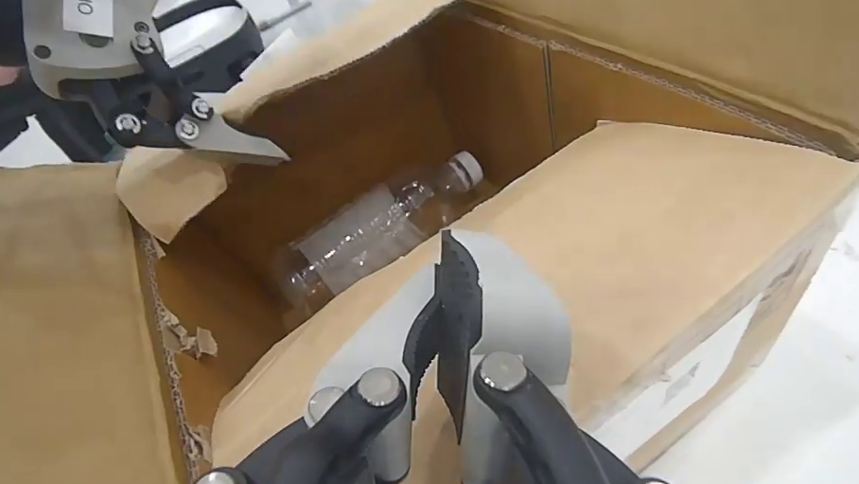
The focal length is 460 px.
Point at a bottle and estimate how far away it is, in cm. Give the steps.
Position in the image: (408, 209)
Edges: (280, 292), (478, 163)
Apparent size = √((478 − 280)² + (292 − 163)²) = 236 px
True size ≈ 17.9 cm
Distance = focal length × true size ÷ apparent size = 460 × 17.9 ÷ 236 = 34.9 cm
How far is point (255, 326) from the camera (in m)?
0.279
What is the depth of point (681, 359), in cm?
13.5
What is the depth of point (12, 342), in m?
0.166
